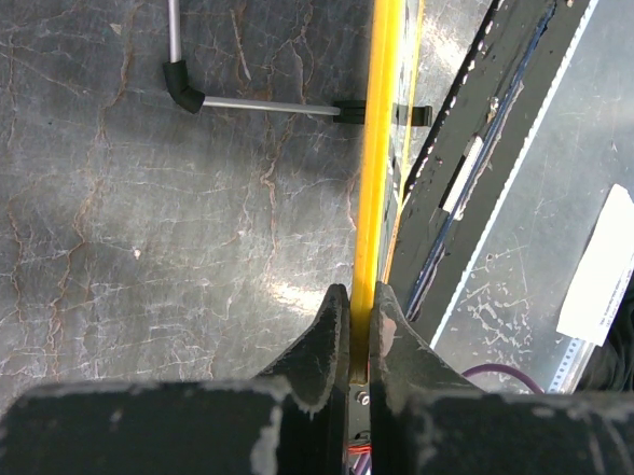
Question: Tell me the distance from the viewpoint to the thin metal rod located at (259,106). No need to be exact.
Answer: Maybe 26 centimeters.

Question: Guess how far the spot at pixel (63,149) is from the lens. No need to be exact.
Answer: Somewhere near 22 centimeters.

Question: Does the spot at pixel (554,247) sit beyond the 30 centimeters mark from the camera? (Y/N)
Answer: Y

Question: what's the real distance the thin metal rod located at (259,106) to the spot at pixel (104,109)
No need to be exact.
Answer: 8 centimeters or so.

